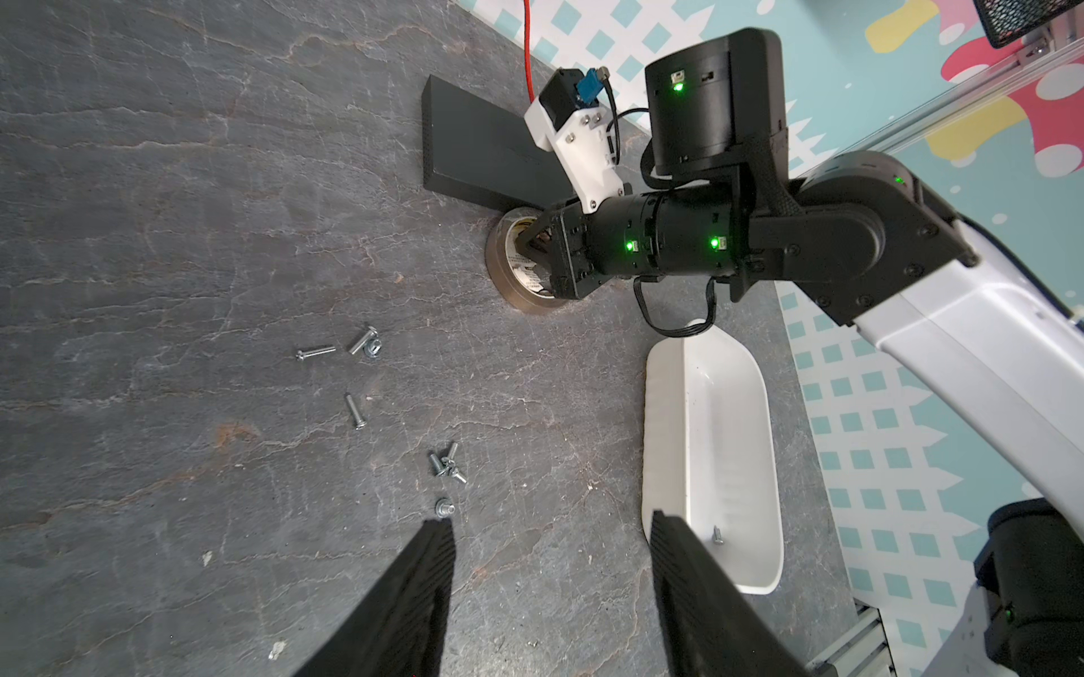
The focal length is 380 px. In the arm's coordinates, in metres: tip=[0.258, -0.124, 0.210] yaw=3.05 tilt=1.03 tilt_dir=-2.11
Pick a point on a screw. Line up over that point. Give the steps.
Screw: pixel (359, 419)
Where the gripper would land: (369, 521)
Error right in the picture ≈ -0.017 m
Error up in the picture ≈ 0.059 m
Picture right, in the arm's axes = (cos(yaw), sin(yaw)) = (cos(3.05), sin(3.05)) = (-0.996, 0.091)
Picture up, in the arm's axes = (-sin(yaw), cos(yaw)) = (-0.091, -0.996)
Move = error right · picture right + error up · picture up = -0.017 · (-0.996, 0.091) + 0.059 · (-0.091, -0.996) = (0.012, -0.060) m
Target = tip + move = (0.258, -0.124) + (0.012, -0.060) = (0.270, -0.184) m
Length of the move = √(0.012² + (-0.060)²) = 0.061 m
Already lined up (within 0.02 m)? 0.061 ≥ 0.02, so no
